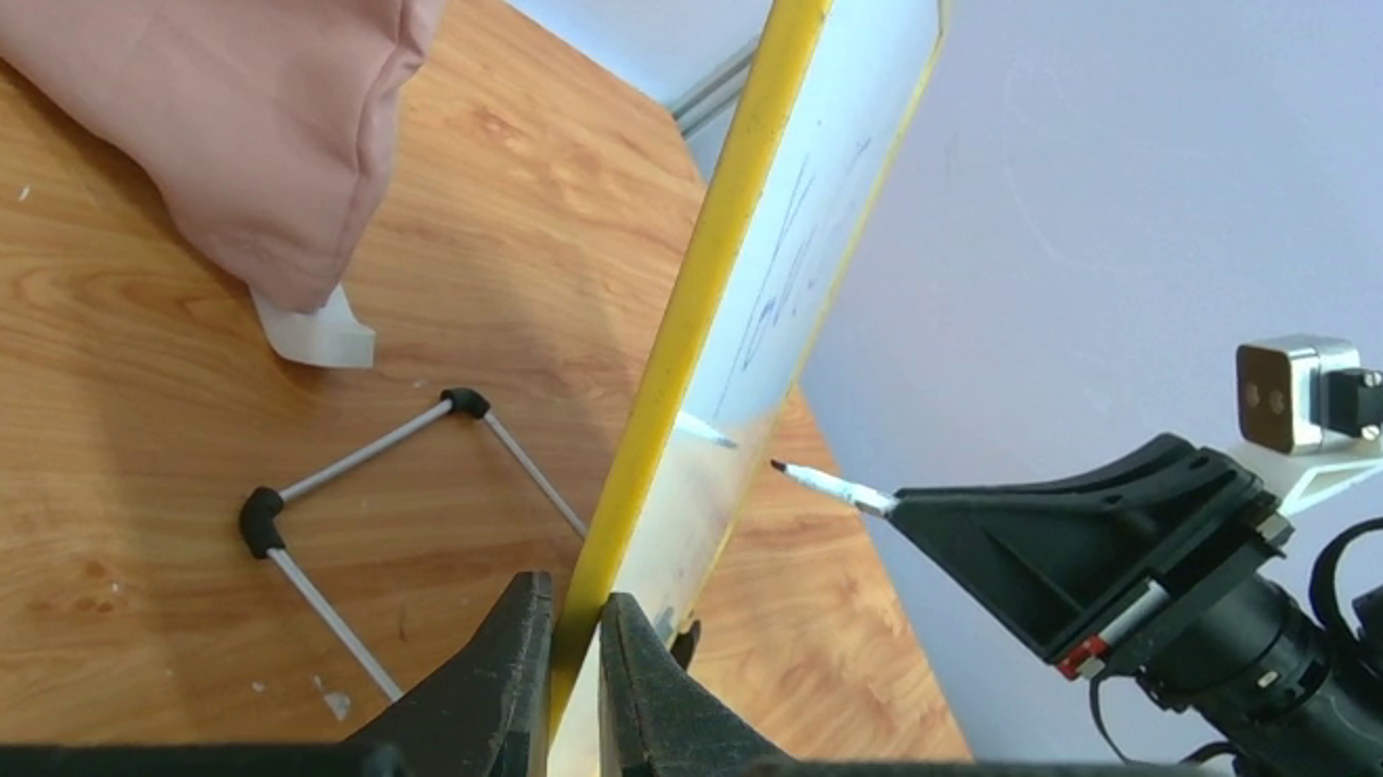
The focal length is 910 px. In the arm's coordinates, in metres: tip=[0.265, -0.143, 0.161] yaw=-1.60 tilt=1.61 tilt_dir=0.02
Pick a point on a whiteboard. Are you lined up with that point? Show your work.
Whiteboard: at (665, 465)
Going straight down, the gripper lands at: (575, 603)
Offset right in the image ≈ -0.011 m (as if seen from straight overhead; perspective puts the point's pixel right of the landing spot)
Offset up in the image ≈ 0.006 m
Image right, in the arm's axes = (cos(yaw), sin(yaw)) = (cos(-1.60), sin(-1.60)) = (-0.029, -1.000)
Image up, in the arm's axes = (-sin(yaw), cos(yaw)) = (1.000, -0.029)
Move = offset right × image right + offset up × image up = -0.011 × (-0.029, -1.000) + 0.006 × (1.000, -0.029) = (0.006, 0.011) m
Goal = tip + move = (0.265, -0.143) + (0.006, 0.011) = (0.271, -0.132) m
Length of the move = √(0.006² + 0.011²) = 0.013 m
Lined up (within 0.02 m)? 0.013 < 0.02, so yes
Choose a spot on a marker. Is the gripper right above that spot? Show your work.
Marker: at (862, 497)
Going straight down, the gripper lands at: (575, 603)
Offset right in the image ≈ 0.190 m
Offset up in the image ≈ 0.171 m
Image right, in the arm's axes = (cos(yaw), sin(yaw)) = (cos(-1.60), sin(-1.60)) = (-0.029, -1.000)
Image up, in the arm's axes = (-sin(yaw), cos(yaw)) = (1.000, -0.029)
Move = offset right × image right + offset up × image up = 0.190 × (-0.029, -1.000) + 0.171 × (1.000, -0.029) = (0.165, -0.195) m
Goal = tip + move = (0.265, -0.143) + (0.165, -0.195) = (0.430, -0.338) m
Length of the move = √(0.165² + (-0.195)²) = 0.255 m
Lined up (within 0.02 m)? 0.255 ≥ 0.02, so no
